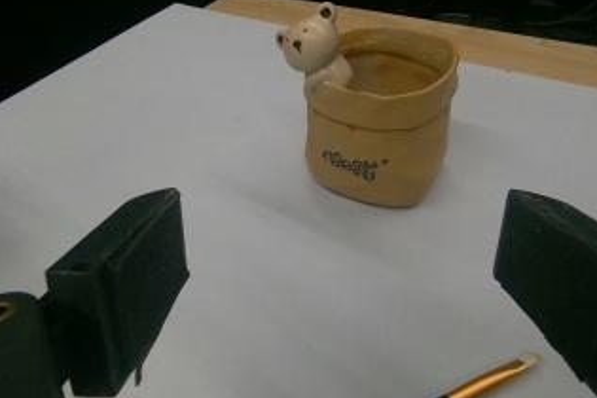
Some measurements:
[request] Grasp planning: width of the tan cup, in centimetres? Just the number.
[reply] 7.3
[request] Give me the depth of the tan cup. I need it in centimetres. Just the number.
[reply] 19.8
